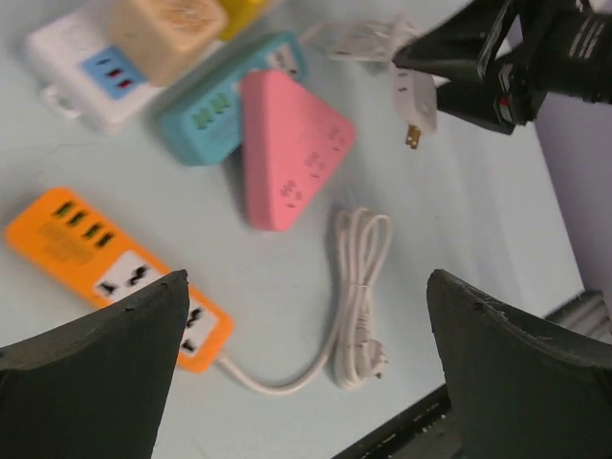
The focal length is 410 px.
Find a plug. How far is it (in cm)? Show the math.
Position in the image: (413, 86)
Endpoints: (412, 71), (419, 141)
Size in the image = sqrt((419 - 412)^2 + (141 - 71)^2) = 70 px
True size ≈ 5.9 cm
Distance = focal length * true size / size in the image = 410 * 5.9 / 70 = 34.6 cm
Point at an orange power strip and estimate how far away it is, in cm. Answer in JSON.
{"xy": [61, 233], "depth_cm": 26.1}
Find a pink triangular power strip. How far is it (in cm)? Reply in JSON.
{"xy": [297, 133], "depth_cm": 36.4}
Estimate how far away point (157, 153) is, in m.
0.339
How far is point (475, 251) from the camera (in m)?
0.556
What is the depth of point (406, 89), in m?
0.335
